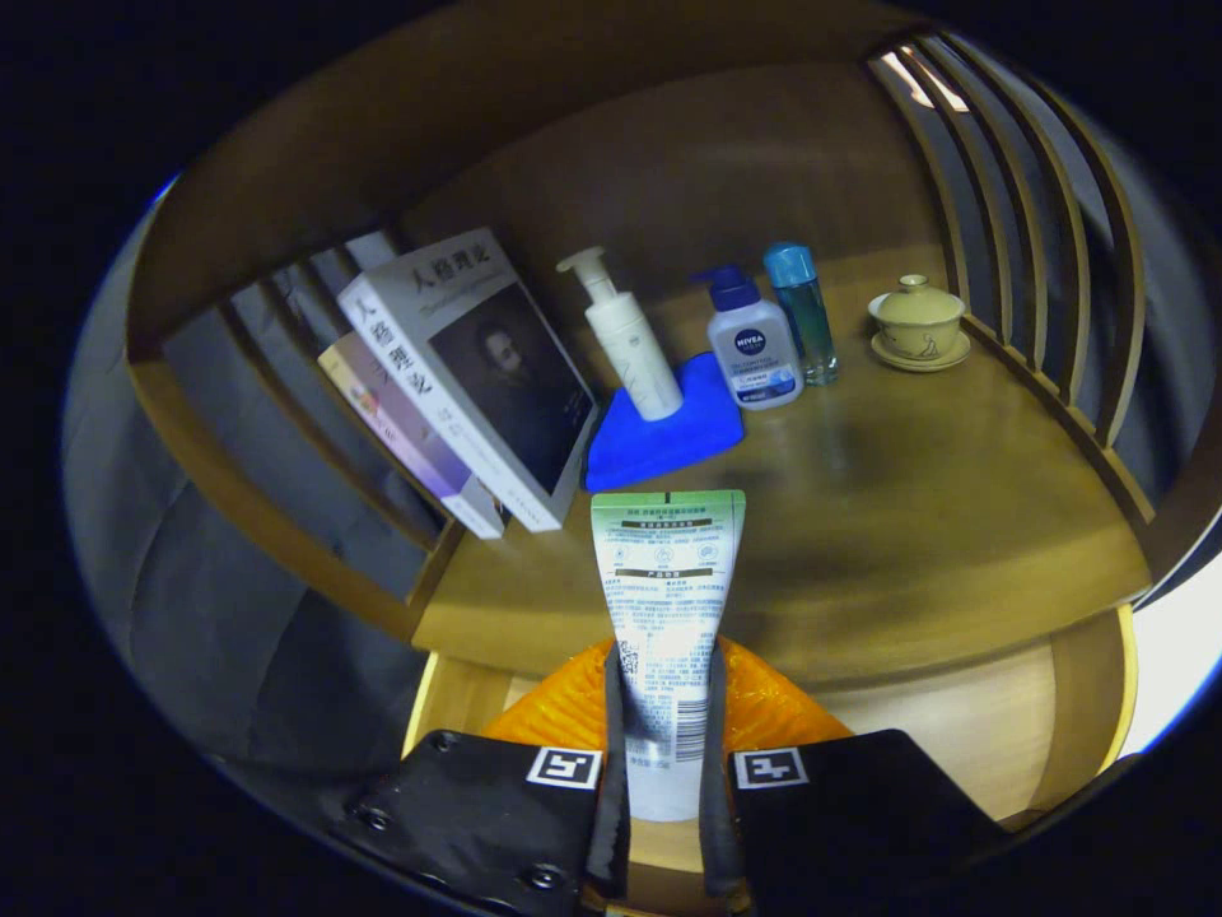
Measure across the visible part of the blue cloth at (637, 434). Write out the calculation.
Physical size ≈ 12.7 cm
Opposite edges: (588, 457), (729, 394)
Size in the image = sqrt((729 - 588)^2 + (457 - 394)^2) = 154 px
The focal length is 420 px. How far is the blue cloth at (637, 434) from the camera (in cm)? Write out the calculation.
Distance = focal length * physical size / size in the image = 420 * 12.7 / 154 = 34.6 cm
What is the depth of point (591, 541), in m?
0.293
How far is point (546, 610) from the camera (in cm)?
25.7
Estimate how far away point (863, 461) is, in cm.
25.0
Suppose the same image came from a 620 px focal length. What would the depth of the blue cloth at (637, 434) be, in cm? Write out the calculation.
Distance = focal length * physical size / size in the image = 620 * 12.7 / 154 = 51.1 cm
